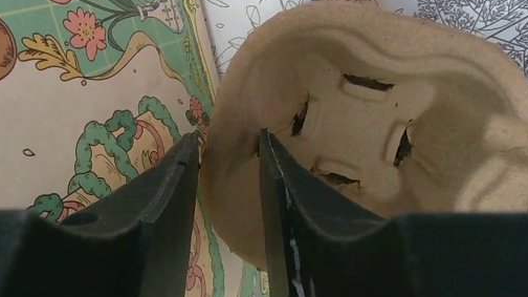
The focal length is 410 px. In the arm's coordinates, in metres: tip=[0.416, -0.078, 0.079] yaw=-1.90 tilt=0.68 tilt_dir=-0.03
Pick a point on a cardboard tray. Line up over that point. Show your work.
Cardboard tray: pixel (399, 86)
Spot straight below the gripper: (228, 142)
Gap right in the image ≈ 0.063 m
Gap up in the image ≈ 0.015 m
Image right, in the arm's axes = (cos(yaw), sin(yaw)) = (cos(-1.90), sin(-1.90)) = (-0.323, -0.946)
Image up, in the arm's axes = (-sin(yaw), cos(yaw)) = (0.946, -0.323)
Move = gap right * image right + gap up * image up = 0.063 * (-0.323, -0.946) + 0.015 * (0.946, -0.323) = (-0.006, -0.064) m
Goal = tip + move = (0.416, -0.078) + (-0.006, -0.064) = (0.410, -0.142) m
Length of the move = sqrt((-0.006)^2 + (-0.064)^2) = 0.064 m
Lined up before moving (within 0.02 m)? 0.064 >= 0.02, so no
